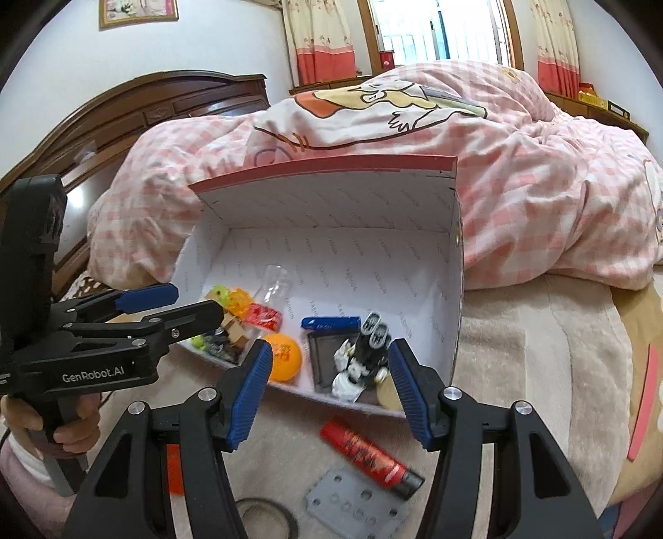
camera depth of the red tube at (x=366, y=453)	0.139 m.
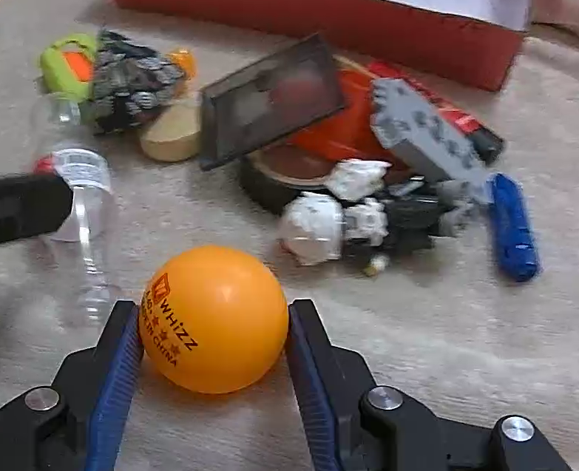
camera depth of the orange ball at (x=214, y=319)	0.100 m.
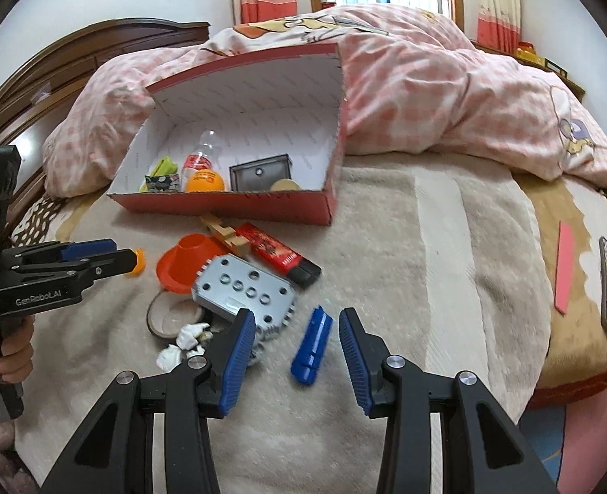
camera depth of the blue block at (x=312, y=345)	0.134 m.
